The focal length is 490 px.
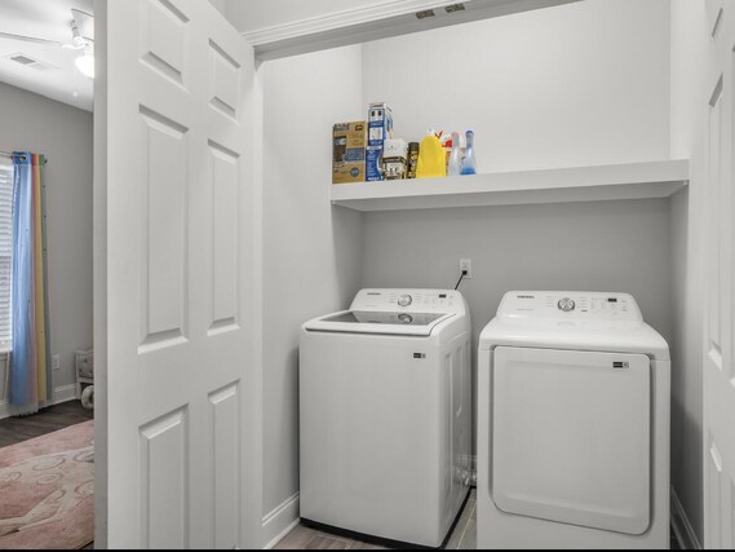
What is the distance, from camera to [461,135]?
8.59 feet

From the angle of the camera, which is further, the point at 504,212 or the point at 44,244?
the point at 44,244

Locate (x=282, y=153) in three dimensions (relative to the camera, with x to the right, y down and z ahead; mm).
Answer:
(-354, -510, 2053)

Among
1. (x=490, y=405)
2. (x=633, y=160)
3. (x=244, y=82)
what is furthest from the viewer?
(x=633, y=160)

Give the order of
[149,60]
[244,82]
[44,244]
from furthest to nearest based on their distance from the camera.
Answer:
1. [44,244]
2. [244,82]
3. [149,60]

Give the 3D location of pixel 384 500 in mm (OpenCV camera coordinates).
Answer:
(68, 900, 1973)

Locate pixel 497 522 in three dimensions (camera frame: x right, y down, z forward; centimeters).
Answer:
(49, 92, 184)

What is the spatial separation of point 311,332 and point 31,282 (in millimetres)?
2944

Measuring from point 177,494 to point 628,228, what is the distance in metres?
2.17

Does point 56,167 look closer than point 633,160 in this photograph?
No

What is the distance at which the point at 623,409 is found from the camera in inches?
66.6

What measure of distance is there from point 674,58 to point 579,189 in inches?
28.9

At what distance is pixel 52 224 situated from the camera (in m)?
4.08

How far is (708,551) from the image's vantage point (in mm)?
1148

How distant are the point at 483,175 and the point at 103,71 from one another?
5.09 ft

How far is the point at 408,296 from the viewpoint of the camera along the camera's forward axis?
251cm

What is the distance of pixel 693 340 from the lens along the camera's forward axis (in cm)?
181

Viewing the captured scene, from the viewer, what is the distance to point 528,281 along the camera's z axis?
2504 mm

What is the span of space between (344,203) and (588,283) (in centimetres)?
128

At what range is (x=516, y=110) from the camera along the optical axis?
2.52m

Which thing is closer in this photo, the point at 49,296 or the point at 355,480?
the point at 355,480

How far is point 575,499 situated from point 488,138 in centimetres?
173

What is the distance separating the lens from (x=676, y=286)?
2.14m
